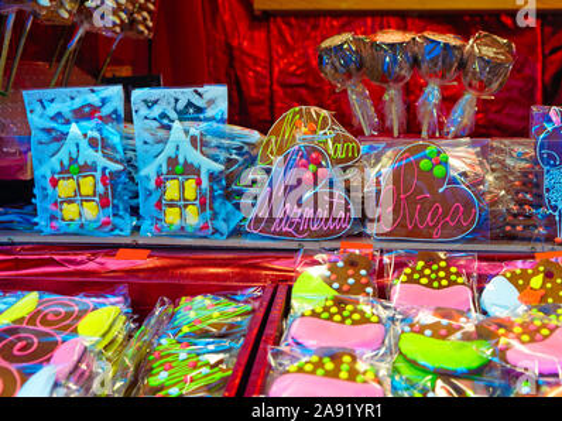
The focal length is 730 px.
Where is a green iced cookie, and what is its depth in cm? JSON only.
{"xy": [444, 352], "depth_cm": 67.8}
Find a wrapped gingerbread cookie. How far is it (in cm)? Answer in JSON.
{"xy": [181, 163], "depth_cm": 87.1}
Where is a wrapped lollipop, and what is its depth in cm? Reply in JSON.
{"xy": [390, 71], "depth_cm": 92.6}
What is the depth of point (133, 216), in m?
0.916
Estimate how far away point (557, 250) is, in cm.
81.6
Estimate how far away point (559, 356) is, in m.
0.664
